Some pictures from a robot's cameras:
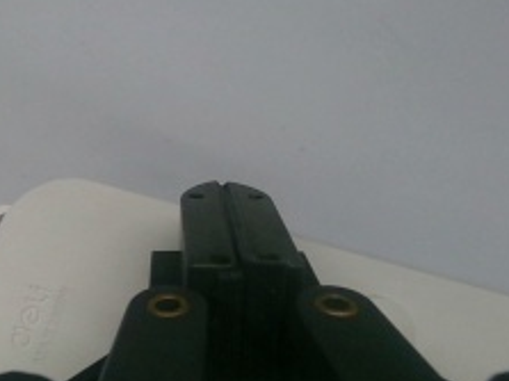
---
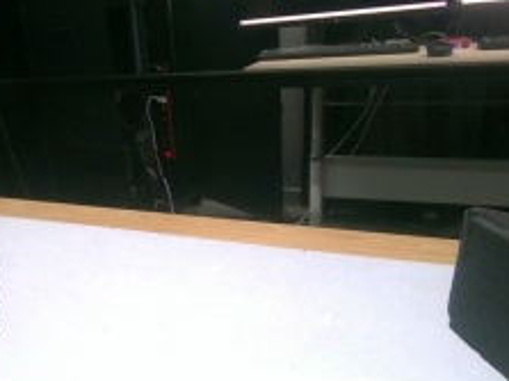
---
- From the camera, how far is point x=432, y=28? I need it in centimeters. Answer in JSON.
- {"estimate_cm": 168.0}
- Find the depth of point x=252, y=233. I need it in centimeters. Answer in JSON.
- {"estimate_cm": 52.4}
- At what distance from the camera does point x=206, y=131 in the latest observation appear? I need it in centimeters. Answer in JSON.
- {"estimate_cm": 235.0}
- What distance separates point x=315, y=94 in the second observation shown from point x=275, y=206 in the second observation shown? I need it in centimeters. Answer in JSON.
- {"estimate_cm": 74.6}
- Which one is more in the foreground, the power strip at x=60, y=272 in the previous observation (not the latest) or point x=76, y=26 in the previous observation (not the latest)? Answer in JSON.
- {"estimate": "power strip at x=60, y=272 in the previous observation (not the latest)"}
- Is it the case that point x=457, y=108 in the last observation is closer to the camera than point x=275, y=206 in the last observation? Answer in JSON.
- {"estimate": true}
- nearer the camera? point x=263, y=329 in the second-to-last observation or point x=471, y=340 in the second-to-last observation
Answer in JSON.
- {"estimate": "point x=263, y=329 in the second-to-last observation"}
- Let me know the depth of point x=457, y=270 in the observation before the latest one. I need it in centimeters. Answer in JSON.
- {"estimate_cm": 17.2}
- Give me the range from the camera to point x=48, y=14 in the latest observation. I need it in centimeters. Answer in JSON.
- {"estimate_cm": 157.9}
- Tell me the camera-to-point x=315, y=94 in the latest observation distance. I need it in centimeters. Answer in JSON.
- {"estimate_cm": 172.2}
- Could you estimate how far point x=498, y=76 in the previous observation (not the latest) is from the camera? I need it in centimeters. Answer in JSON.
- {"estimate_cm": 21.9}
